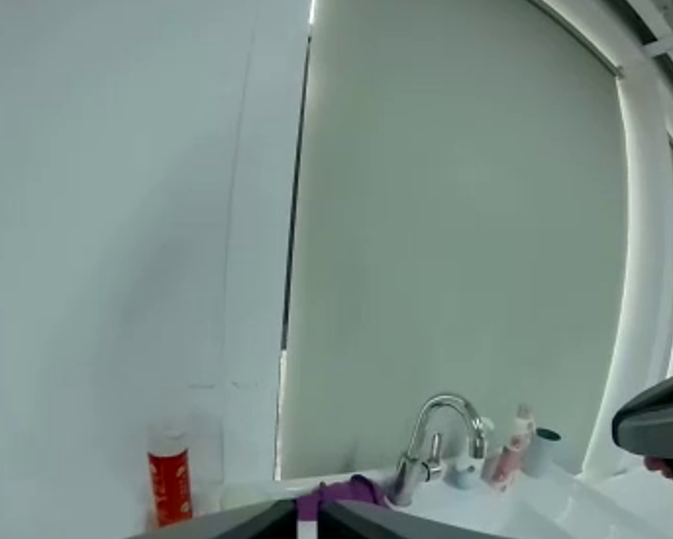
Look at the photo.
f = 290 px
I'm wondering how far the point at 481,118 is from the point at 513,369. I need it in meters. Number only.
0.753
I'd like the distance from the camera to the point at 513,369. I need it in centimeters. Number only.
83.4
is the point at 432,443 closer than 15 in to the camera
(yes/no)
no
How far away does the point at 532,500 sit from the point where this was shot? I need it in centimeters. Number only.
49.8
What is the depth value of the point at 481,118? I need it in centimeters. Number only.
81.7
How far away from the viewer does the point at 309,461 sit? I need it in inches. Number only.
24.9
